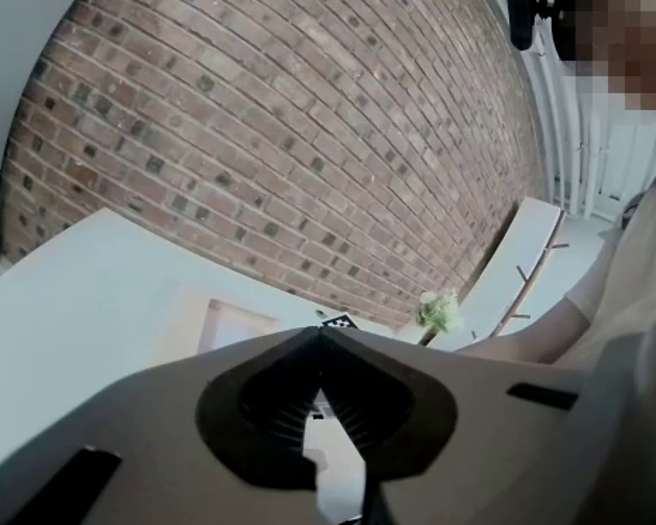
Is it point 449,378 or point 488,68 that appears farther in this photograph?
point 488,68

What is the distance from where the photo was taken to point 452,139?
27.40 inches

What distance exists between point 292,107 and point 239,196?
0.890 ft

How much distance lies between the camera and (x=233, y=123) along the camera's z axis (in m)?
0.41

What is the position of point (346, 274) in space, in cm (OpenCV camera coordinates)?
(6.8, 4.6, 80.2)

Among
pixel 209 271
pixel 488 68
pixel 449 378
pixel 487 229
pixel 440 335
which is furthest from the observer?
pixel 440 335

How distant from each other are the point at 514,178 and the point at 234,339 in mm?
1669

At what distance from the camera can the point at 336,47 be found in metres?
0.39

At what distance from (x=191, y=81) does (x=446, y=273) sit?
1.35 meters

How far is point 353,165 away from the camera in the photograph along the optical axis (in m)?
0.59

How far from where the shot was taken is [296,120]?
46.5 cm

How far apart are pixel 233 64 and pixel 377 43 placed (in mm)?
422

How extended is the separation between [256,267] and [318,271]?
0.21 meters

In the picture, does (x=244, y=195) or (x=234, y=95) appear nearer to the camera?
(x=234, y=95)

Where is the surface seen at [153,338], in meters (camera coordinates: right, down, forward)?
(-0.269, 0.129, 0.276)

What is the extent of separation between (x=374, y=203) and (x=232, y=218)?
1.494ft

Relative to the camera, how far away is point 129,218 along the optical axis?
41.5 centimetres

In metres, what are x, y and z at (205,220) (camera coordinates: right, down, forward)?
(-0.323, -0.101, 0.505)

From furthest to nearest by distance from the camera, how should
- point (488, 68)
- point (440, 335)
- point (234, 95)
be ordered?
point (440, 335), point (488, 68), point (234, 95)

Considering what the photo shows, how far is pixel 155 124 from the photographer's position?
1.115 feet

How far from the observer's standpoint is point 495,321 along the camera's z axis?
3.587 ft

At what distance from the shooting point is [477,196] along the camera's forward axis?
0.94 meters
